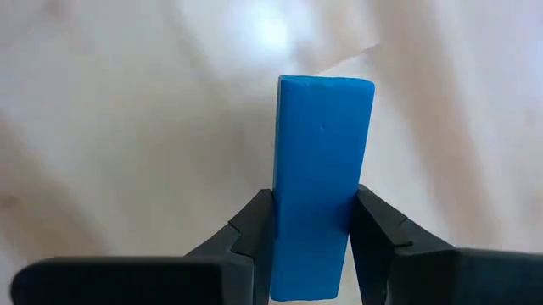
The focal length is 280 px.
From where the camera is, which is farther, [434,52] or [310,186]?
[434,52]

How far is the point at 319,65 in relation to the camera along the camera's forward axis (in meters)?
0.146

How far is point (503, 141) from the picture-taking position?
0.176 m

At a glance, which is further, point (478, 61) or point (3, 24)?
point (478, 61)

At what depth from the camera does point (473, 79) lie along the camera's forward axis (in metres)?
0.163

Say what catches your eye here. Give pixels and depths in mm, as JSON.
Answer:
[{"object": "blue block", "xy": [322, 181], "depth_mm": 90}]

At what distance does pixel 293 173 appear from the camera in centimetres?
8.8

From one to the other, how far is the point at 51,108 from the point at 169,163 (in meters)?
0.059

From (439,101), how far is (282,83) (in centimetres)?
12.6

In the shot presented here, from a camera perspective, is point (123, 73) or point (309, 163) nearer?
point (309, 163)

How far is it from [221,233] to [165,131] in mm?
87

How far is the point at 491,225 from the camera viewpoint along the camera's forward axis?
18.8 cm

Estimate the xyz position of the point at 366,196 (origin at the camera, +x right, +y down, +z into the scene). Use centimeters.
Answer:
(3.0, 1.4, 9.1)

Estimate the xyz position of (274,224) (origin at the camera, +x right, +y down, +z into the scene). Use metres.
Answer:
(0.000, 0.024, 0.094)

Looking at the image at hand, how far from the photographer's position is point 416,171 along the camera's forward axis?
0.555ft

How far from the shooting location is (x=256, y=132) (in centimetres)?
14.8

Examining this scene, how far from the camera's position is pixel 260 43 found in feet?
0.455
